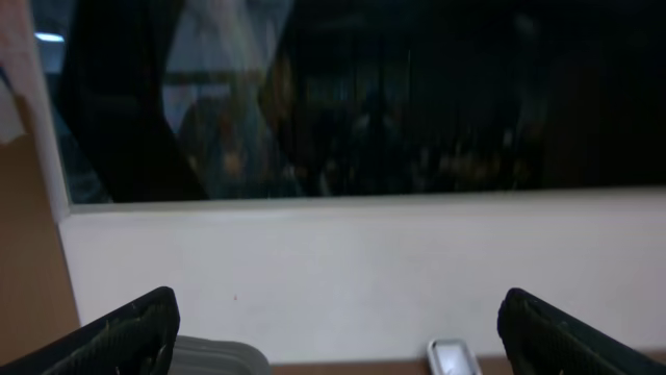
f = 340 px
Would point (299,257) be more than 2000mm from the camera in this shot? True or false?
false
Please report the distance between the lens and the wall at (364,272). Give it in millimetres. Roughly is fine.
727
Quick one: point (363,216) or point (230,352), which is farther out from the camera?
point (363,216)
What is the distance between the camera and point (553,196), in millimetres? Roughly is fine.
735
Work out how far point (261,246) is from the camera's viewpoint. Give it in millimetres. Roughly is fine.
709
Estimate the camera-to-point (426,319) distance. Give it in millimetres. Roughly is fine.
755
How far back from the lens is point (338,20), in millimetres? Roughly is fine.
652
